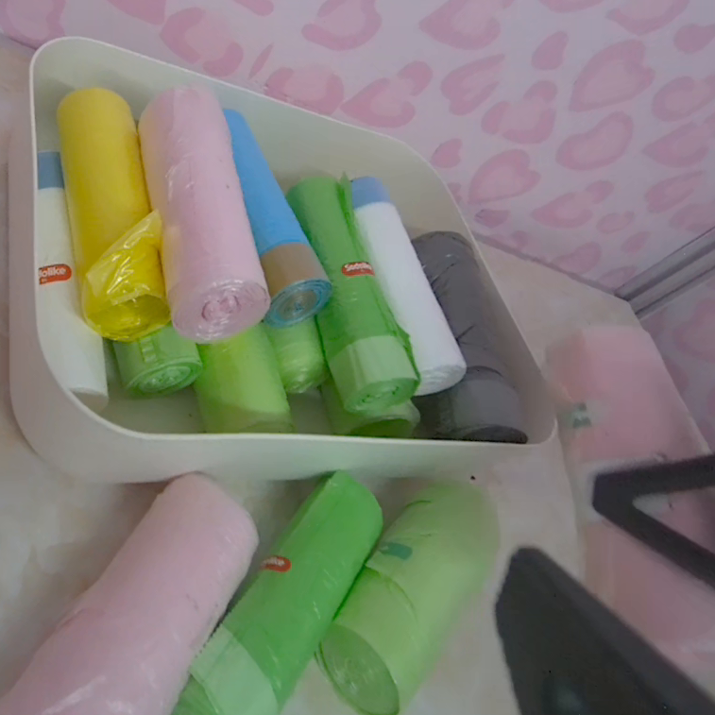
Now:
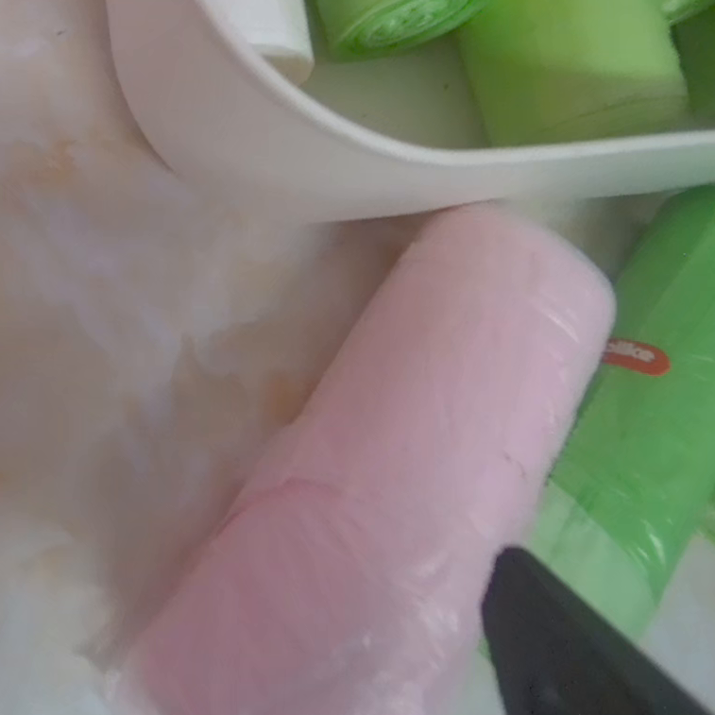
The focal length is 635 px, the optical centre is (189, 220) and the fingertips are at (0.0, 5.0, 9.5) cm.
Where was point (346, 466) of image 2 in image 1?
[108, 601]
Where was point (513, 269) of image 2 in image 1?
[201, 504]
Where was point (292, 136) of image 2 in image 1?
[90, 433]
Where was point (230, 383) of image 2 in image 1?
[57, 579]
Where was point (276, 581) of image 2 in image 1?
[65, 651]
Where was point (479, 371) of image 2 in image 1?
[179, 555]
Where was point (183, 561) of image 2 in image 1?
[19, 671]
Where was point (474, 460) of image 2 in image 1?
[170, 596]
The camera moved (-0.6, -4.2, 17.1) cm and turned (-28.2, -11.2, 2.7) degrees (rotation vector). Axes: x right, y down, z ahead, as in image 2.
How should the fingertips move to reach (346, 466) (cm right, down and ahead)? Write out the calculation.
Match in image 1: (108, 601)
Lens distortion: small, but non-square pixels can throw off triangulation
Depth ≈ 13.0 cm
Right of the camera ≈ 3.2 cm
Down from the camera ≈ 4.7 cm
Offset = (right, down, depth) − fingertips = (3.2, 4.7, 13.0) − (0.0, 5.0, 9.5) = (3.2, -0.3, 3.5) cm
Would the fingertips close on that exact spot? no
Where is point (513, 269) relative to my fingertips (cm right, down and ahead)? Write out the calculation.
Match in image 1: (201, 504)
Lens distortion: small
Corrected for the turn = (201, 504) rotated by (28.2, 11.2, -2.7) degrees = (329, 172)
Shift in x = 329 − 513 = -184 px
Pixels from centre = 329 − 189 = 140 px
Depth = (focal length × move right − pixels from centre × move ahead) / shift = (635 × (-0.6) − 140 × 17.1) / (-184) = (-381 − 2394) / (-184) = -2775 / (-184) = 15.1 cm
Right of the camera = (x − centre x) × depth / focal length = (513 − 189) × 15.1 / 635 = 7.7 cm
Down from the camera = (y − centre y) × depth / focal length = (269 − 220) × 15.1 / 635 = 1.2 cm
Offset = (right, down, depth) − fingertips = (7.7, 1.2, 15.1) − (0.0, 5.0, 9.5) = (7.7, -3.8, 5.6) cm
Would the fingertips close on that exact spot? no
